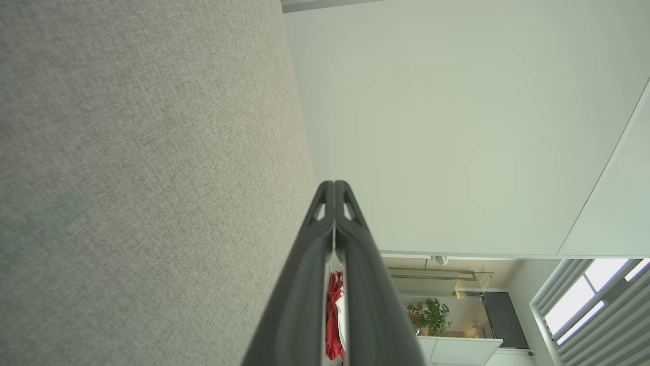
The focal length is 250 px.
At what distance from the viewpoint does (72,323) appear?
105mm

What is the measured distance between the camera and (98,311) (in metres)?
0.115

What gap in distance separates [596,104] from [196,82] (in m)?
0.943

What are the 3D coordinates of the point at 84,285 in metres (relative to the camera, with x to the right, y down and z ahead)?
(-0.112, 0.051, 0.109)

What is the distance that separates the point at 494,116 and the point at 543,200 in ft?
1.269

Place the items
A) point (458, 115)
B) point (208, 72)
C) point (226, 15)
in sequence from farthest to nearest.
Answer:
point (458, 115), point (226, 15), point (208, 72)

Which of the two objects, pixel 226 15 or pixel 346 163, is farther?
pixel 346 163

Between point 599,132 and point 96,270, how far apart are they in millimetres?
1057

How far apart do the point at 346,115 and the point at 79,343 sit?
723 millimetres

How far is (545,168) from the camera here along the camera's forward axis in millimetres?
754

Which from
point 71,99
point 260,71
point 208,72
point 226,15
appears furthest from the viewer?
point 260,71

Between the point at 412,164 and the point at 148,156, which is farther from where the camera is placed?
the point at 412,164

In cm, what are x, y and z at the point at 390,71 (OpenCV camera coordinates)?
(17.3, -27.9, 66.4)

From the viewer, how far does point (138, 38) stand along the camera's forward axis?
0.125 meters

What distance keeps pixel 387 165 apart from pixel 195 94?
2.421 feet

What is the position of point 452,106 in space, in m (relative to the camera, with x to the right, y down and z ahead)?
(0.355, -0.195, 0.692)

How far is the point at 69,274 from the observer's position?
0.103m

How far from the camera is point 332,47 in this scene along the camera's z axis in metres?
0.650

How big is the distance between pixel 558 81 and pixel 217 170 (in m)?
0.837

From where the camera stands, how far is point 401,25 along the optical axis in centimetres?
59.7

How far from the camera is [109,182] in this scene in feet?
0.380

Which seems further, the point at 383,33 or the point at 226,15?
the point at 383,33

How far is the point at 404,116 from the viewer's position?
730 millimetres
